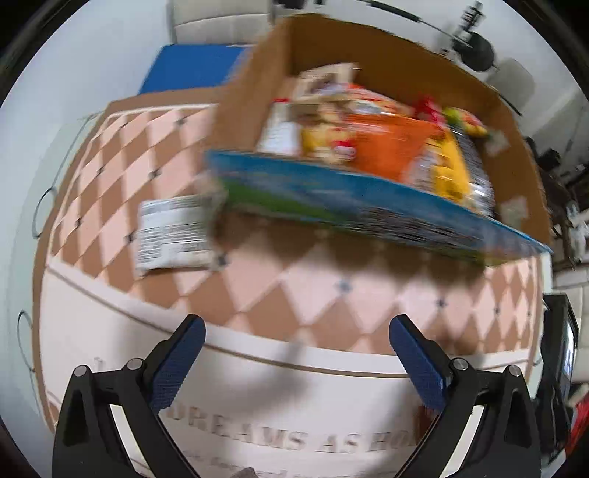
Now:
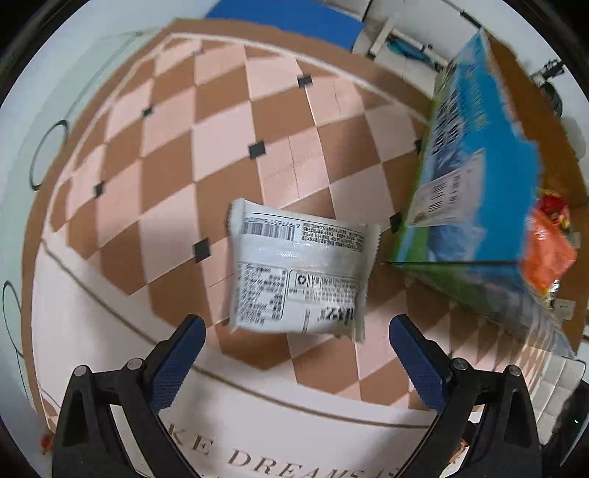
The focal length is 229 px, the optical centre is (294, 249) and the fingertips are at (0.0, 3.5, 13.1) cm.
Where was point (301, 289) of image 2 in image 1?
[170, 236]
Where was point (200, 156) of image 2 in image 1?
[127, 187]
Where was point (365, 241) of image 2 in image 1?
[212, 202]
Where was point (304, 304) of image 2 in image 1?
[173, 244]
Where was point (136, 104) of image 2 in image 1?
[94, 168]
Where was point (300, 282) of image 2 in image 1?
[169, 232]
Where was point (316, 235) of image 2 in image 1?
[179, 204]
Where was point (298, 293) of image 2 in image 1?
[168, 239]
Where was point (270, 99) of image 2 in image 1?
[162, 142]
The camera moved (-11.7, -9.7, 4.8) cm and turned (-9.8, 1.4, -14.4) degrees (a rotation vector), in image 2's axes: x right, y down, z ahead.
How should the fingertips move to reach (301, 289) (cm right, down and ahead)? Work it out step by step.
Match in image 1: (170, 236)
Lens distortion: too large to triangulate
Depth ≈ 15.2 cm
Right of the camera = (x - centre x) * depth / focal length = (301 - 294) * 15.2 / 229 = 0.5 cm
Down from the camera = (y - centre y) * depth / focal length = (289 - 249) * 15.2 / 229 = 2.7 cm
From the fingertips = (right, down, depth) - fingertips = (0.5, 2.7, 15.2) - (0.0, 3.5, 13.1) = (0.5, -0.8, 2.1) cm
Between the fingers? no
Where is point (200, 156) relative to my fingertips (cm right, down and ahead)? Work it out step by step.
Match in image 1: (127, 187)
Lens distortion: too large to triangulate
Depth ≈ 15.2 cm
Right of the camera ≈ -7.2 cm
Down from the camera ≈ -7.0 cm
From the fingertips = (right, down, depth) - fingertips = (-7.2, -7.0, 15.2) - (0.0, 3.5, 13.1) = (-7.2, -10.5, 2.1) cm
Between the fingers? no
